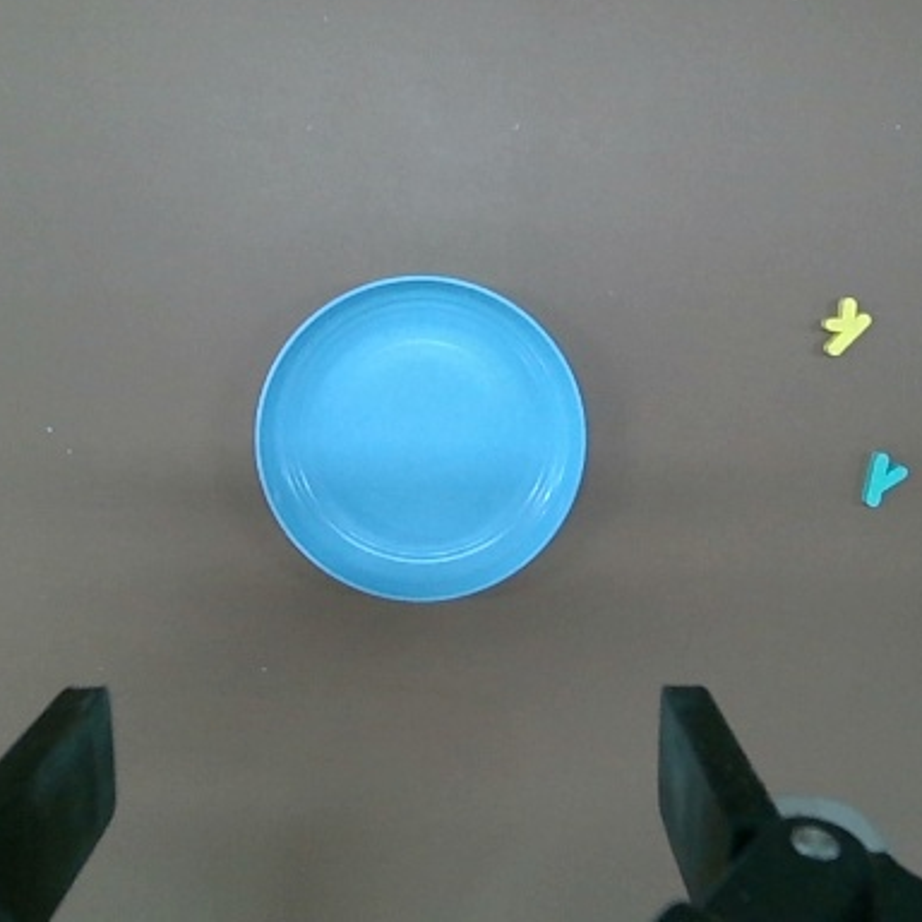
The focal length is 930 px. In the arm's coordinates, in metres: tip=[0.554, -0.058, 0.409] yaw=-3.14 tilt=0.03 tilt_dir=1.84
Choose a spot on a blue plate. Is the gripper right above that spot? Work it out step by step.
Blue plate: at (421, 406)
Going straight down, the gripper lands at: (425, 379)
Error right in the picture ~ -0.003 m
Error up in the picture ~ -0.017 m
Picture right, in the arm's axes = (cos(yaw), sin(yaw)) = (cos(-3.14), sin(-3.14)) = (-1.000, -0.002)
Picture up, in the arm's axes = (-sin(yaw), cos(yaw)) = (0.002, -1.000)
Move = error right * picture right + error up * picture up = -0.003 * (-1.000, -0.002) + (-0.017) * (0.002, -1.000) = (0.003, 0.017) m
Goal = tip + move = (0.554, -0.058) + (0.003, 0.017) = (0.557, -0.041) m
Distance to move = sqrt(0.003**2 + 0.017**2) = 0.017 m
Lined up (within 0.02 m)? 0.017 < 0.02, so yes
